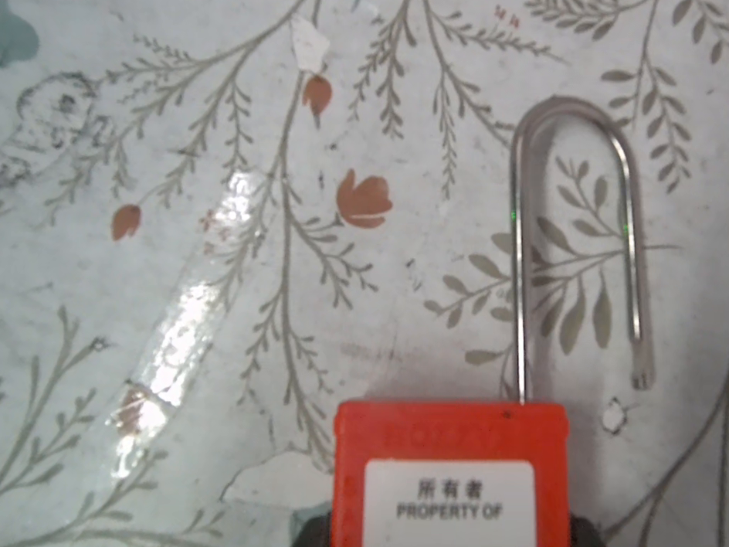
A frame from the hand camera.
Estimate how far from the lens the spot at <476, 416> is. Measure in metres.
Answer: Around 0.081 m.
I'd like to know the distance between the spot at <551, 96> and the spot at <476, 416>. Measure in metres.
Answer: Around 0.070 m.
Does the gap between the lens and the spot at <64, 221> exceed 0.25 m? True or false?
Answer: False.
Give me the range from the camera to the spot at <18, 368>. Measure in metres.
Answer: Around 0.117 m.
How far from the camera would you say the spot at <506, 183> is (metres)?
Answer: Around 0.109 m.
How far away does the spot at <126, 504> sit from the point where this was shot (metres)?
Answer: Around 0.111 m.
